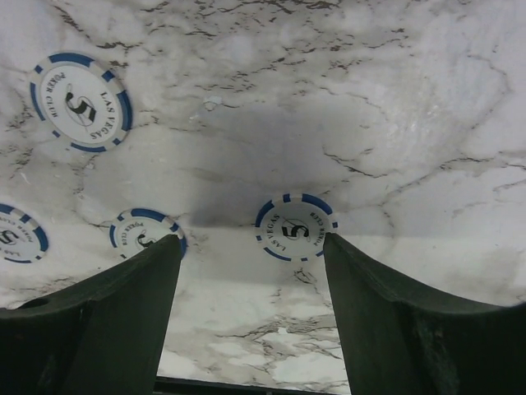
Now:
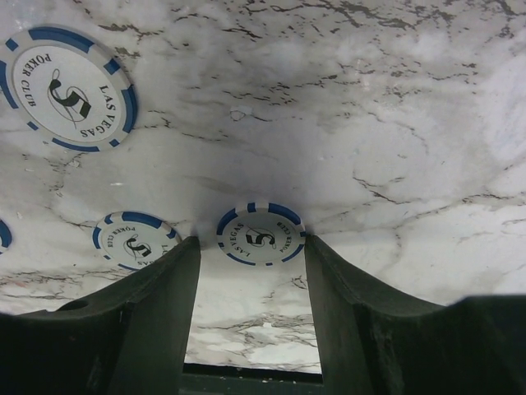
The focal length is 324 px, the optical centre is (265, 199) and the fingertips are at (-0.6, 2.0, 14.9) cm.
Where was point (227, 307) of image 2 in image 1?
[239, 310]
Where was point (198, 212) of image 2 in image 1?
[195, 204]
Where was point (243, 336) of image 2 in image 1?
[262, 346]
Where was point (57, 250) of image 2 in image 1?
[84, 253]
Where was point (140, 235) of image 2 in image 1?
[148, 230]
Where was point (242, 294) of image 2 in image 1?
[251, 293]
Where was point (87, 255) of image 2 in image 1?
[108, 256]
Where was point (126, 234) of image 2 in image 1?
[136, 230]
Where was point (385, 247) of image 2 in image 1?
[378, 228]
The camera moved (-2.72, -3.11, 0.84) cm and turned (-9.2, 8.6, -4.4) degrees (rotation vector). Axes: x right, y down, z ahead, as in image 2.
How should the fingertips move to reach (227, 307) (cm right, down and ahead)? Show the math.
In image 1: (239, 310)
Lens distortion: small
Corrected for the turn = (239, 310) rotated by (9.2, -8.6, 4.4) degrees = (185, 252)
Parallax in y = 252 - 307 = -55 px
Pixels from centre = 252 - 199 = 53 px
Depth = (focal length * move down - pixels from centre * move ahead) / parallax = (324 * (-3.11) - 53 * 0.84) / (-55) = (-1007.64 - 44.52) / (-55) = -1052.16 / (-55) = 19.1 cm
Right of the camera = (x - centre x) * depth / focal length = (227 - 265) * 19.1 / 324 = -2.2 cm
Down from the camera = (y - centre y) * depth / focal length = (307 - 199) * 19.1 / 324 = 6.4 cm
From the fingertips = (right, down, depth) - fingertips = (-2.2, 6.4, 19.1) - (-0.6, 2.0, 14.9) = (-1.6, 4.4, 4.2) cm
Between the fingers? no
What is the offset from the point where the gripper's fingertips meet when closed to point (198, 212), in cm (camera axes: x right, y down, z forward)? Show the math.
In image 1: (195, 204)
Lens distortion: small
Corrected for the turn = (195, 204) rotated by (9.2, -8.6, 4.4) degrees = (143, 143)
Parallax in y = 143 - 212 = -69 px
Pixels from centre = 143 - 199 = -56 px
Depth = (focal length * move down - pixels from centre * move ahead) / parallax = (324 * (-3.11) - (-56) * 0.84) / (-69) = (-1007.64 - (-47.04)) / (-69) = -960.6 / (-69) = 13.9 cm
Right of the camera = (x - centre x) * depth / focal length = (198 - 265) * 13.9 / 324 = -2.9 cm
Down from the camera = (y - centre y) * depth / focal length = (212 - 199) * 13.9 / 324 = 0.6 cm
From the fingertips = (right, down, depth) - fingertips = (-2.9, 0.6, 13.9) - (-0.6, 2.0, 14.9) = (-2.3, -1.4, -1.0) cm
Between the fingers? maybe
